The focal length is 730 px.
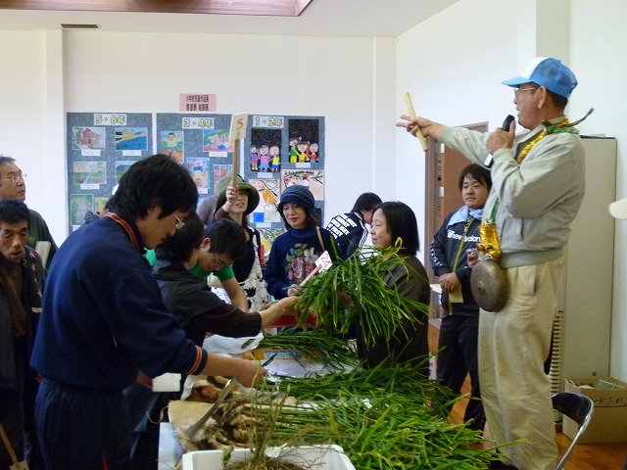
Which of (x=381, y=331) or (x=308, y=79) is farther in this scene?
(x=308, y=79)

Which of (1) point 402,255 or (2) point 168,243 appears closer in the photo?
(2) point 168,243

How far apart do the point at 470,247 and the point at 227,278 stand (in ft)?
4.66

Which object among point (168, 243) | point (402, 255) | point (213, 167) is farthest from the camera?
point (213, 167)

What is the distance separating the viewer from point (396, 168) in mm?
7953

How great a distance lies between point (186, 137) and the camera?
7.72 meters

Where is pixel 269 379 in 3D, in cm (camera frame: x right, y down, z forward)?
(-14, 47, 235)

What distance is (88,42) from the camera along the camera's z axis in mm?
7555

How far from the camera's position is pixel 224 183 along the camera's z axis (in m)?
4.89

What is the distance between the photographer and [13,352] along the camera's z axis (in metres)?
2.90

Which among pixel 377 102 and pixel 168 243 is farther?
pixel 377 102

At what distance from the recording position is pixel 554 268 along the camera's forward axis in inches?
106

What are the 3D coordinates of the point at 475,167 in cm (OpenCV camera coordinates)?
(88, -36, 393)

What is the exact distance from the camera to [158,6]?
21.9 ft

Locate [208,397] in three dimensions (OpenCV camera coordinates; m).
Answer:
(-0.32, 0.49, 2.18)

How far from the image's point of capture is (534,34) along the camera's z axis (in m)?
4.76

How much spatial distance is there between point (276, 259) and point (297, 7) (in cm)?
356

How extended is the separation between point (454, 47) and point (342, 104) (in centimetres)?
182

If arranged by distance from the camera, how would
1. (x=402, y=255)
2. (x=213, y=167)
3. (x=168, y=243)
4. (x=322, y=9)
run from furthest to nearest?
(x=213, y=167) → (x=322, y=9) → (x=402, y=255) → (x=168, y=243)

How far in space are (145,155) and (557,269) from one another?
227 inches

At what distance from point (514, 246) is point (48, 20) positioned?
19.1ft

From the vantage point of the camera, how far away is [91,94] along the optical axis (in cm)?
759

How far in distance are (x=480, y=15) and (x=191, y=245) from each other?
4215mm
